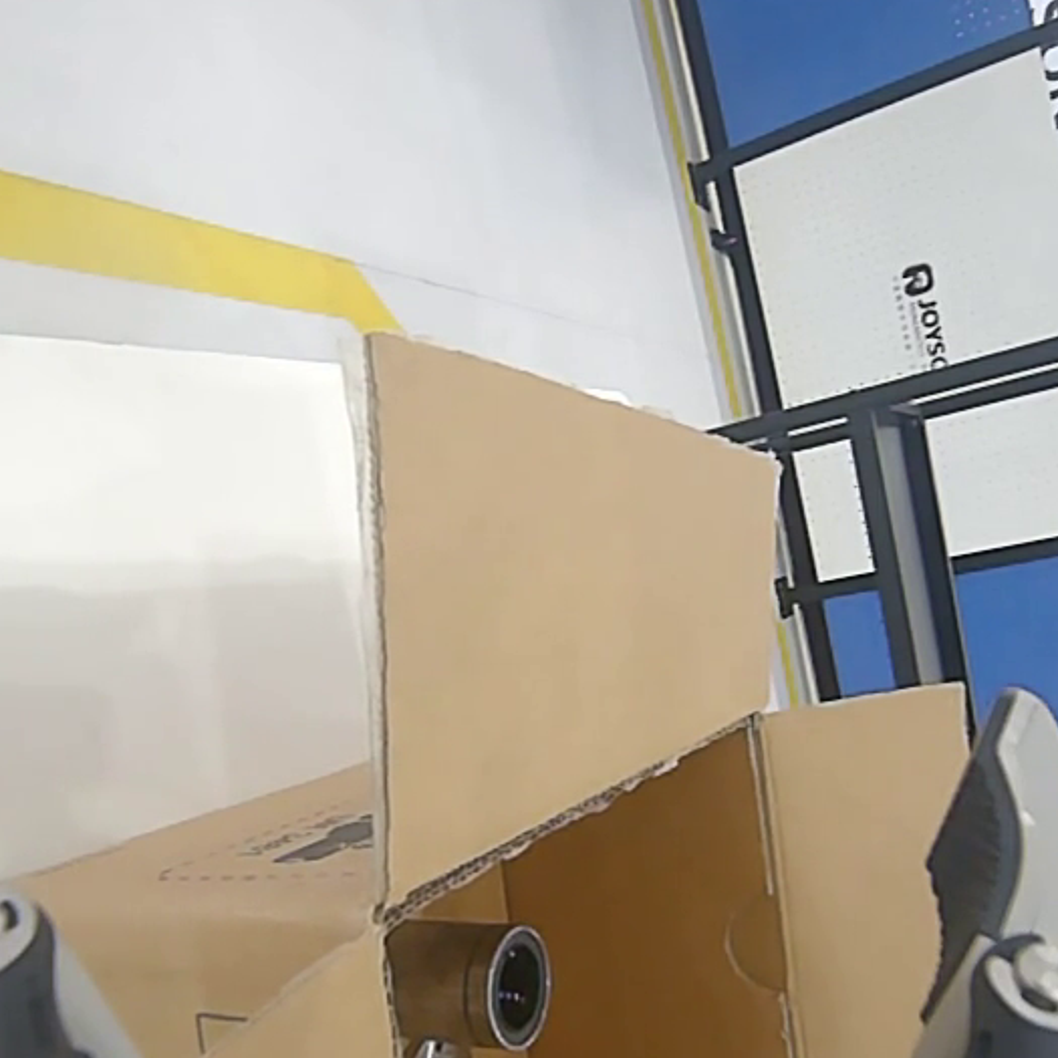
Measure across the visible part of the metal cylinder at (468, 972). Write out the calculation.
True span ≈ 4.8 cm
Opposite edges: (464, 1044), (472, 923)
Span in pixels = sqrt((472 - 464)^2 + (1044 - 923)^2) = 121 px
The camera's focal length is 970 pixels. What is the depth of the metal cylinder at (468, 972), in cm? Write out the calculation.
Distance from the camera = focal length * true span / span in pixels = 970 * 4.8 / 121 = 38.5 cm
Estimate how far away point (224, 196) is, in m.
1.297
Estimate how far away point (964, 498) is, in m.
2.859
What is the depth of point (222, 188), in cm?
129.3
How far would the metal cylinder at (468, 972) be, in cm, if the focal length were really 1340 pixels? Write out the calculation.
Distance from the camera = focal length * true span / span in pixels = 1340 * 4.8 / 121 = 53.2 cm
